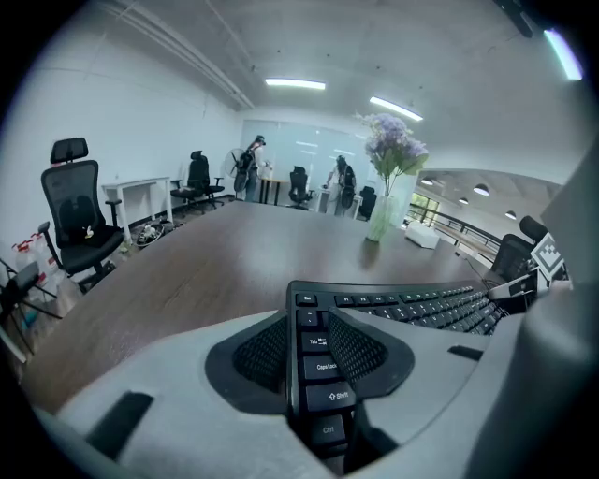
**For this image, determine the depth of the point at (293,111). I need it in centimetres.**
Roughly 302.2 cm.

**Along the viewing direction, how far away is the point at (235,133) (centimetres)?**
Close to 321.3 cm.

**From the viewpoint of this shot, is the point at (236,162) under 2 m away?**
nope

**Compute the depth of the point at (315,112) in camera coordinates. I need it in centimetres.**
About 300.5 cm.

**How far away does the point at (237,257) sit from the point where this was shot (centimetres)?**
About 20.4 cm.

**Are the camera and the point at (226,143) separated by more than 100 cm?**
yep

